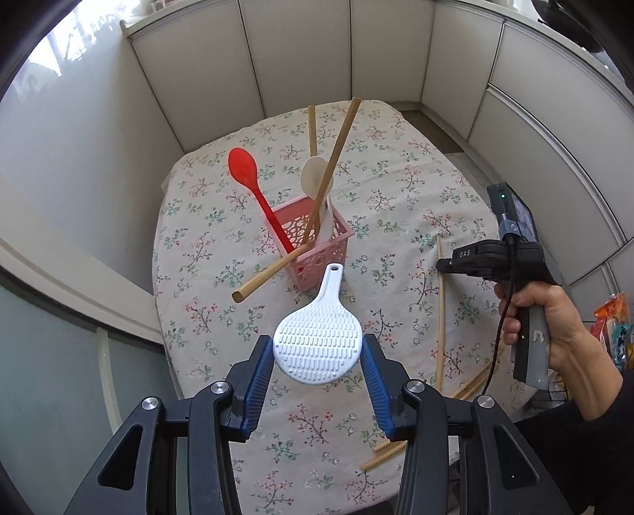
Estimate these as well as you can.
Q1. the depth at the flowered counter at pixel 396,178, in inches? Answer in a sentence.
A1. The camera sees the flowered counter at pixel 396,178 at a depth of 16.5 in.

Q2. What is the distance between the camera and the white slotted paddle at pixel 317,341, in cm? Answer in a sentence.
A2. The white slotted paddle at pixel 317,341 appears at a camera distance of 12.2 cm.

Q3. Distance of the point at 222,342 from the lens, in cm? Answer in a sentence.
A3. Looking through the camera, the point at 222,342 is about 31.3 cm away.

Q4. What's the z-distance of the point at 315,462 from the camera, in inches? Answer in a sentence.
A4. From the viewpoint of this photo, the point at 315,462 is 9.7 in away.

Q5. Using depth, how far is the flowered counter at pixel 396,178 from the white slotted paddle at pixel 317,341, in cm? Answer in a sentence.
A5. The estimated distance from the white slotted paddle at pixel 317,341 to the flowered counter at pixel 396,178 is 39.7 cm.

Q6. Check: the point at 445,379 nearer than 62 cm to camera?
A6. yes

